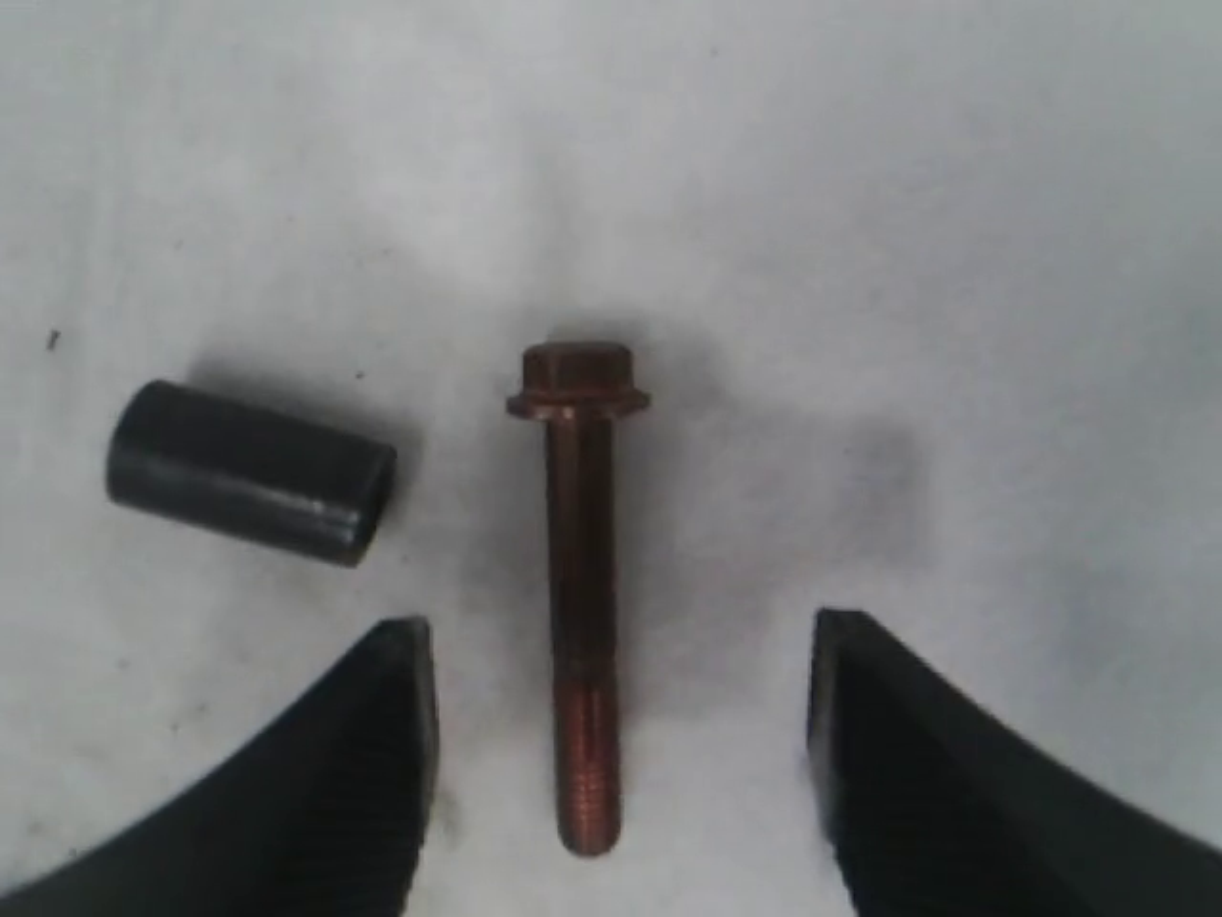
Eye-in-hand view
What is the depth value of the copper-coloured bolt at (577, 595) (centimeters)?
Approximately 13.2 cm.
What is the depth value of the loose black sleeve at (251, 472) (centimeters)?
Approximately 12.6 cm.
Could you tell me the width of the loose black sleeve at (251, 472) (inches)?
roughly 0.7 in
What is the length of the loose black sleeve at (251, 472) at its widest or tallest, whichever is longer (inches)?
Probably 1.4 in.
